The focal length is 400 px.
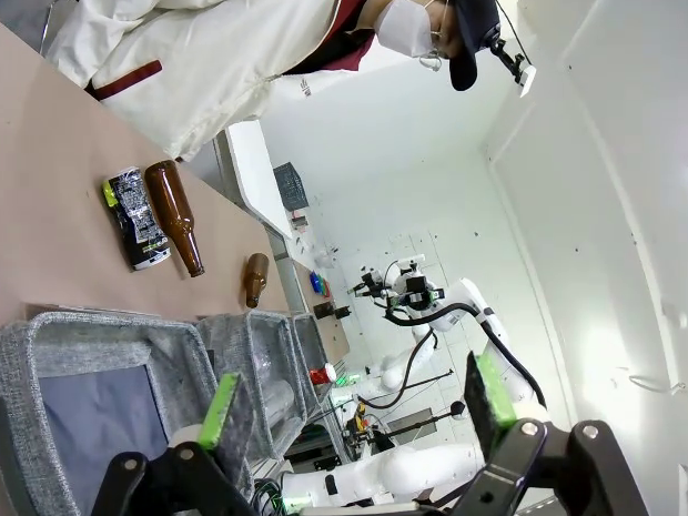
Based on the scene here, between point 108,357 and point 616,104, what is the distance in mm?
2817

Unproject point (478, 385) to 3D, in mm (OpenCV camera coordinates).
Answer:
(45, 42, 123)

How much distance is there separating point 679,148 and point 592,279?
1503mm

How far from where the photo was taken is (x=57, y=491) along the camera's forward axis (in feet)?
0.568

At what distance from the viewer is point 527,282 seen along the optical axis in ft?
12.770

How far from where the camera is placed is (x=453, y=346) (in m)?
3.736

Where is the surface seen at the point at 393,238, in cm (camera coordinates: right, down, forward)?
(51.6, -20.9, 418.6)

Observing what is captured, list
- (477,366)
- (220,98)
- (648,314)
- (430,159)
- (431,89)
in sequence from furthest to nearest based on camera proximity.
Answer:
(430,159)
(431,89)
(648,314)
(220,98)
(477,366)

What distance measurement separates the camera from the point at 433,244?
4.122 meters

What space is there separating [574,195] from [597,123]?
2.344ft

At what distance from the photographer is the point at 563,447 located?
0.291ft

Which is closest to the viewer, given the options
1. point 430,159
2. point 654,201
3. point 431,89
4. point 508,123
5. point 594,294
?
point 654,201

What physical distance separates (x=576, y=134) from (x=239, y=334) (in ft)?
9.751

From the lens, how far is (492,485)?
7.5 cm

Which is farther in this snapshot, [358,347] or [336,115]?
[358,347]

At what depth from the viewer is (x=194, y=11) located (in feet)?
1.693

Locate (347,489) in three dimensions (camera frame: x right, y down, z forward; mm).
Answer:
(11, 599, 925)

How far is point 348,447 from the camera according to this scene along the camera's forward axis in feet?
7.444

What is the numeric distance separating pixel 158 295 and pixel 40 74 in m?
0.346

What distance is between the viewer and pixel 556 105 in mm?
2709

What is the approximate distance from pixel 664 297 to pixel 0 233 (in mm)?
2963

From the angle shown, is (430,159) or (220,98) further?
(430,159)
